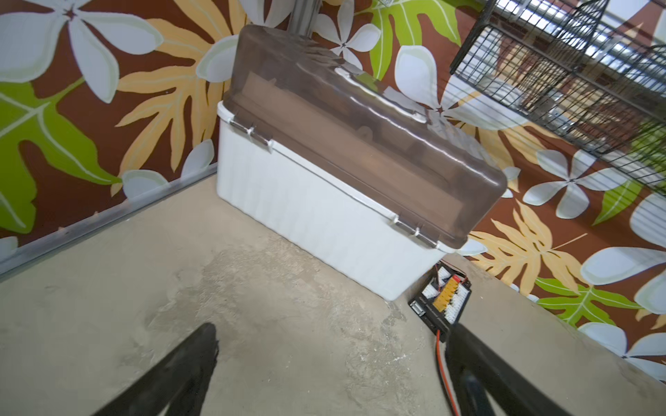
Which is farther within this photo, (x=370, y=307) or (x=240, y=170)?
(x=370, y=307)

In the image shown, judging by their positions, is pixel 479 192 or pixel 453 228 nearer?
pixel 479 192

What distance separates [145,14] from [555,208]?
70.8 cm

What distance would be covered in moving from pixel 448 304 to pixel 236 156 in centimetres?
38.2

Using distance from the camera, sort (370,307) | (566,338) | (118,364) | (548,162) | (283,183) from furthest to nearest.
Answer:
(566,338) > (548,162) > (370,307) > (283,183) > (118,364)

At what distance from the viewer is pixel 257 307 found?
0.266 meters

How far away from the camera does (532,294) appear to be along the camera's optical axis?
1.827 feet

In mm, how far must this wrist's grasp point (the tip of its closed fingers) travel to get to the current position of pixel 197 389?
49

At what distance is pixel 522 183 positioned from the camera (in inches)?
18.52

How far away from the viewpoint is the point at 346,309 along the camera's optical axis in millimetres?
311

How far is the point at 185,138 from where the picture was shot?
374 mm

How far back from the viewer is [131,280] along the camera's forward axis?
233 mm

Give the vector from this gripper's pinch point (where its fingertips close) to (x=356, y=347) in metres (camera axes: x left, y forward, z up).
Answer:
(-0.031, 0.187, -0.109)

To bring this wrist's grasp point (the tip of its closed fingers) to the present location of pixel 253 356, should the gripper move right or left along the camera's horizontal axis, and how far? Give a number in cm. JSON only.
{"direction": "left", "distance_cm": 7.7}

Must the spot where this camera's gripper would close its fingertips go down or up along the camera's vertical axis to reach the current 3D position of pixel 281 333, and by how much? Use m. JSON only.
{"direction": "down", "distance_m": 0.081}

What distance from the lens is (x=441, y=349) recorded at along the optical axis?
0.327 metres

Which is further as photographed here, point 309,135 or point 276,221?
point 276,221

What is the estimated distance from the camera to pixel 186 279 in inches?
10.04

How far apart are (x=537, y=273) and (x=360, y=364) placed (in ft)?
1.693

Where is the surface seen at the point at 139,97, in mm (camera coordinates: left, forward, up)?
(228, 277, 120)

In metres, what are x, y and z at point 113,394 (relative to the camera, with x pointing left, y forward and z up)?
(0.165, 0.177, -0.134)

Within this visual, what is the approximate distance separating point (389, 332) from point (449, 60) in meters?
0.447

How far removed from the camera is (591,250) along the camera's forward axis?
47.8cm

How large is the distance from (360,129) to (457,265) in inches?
15.96

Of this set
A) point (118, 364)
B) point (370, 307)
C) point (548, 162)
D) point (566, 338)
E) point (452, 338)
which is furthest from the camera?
point (566, 338)

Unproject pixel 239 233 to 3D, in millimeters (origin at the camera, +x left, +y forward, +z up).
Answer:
(129, 327, -37)

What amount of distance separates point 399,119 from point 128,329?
30.9 cm
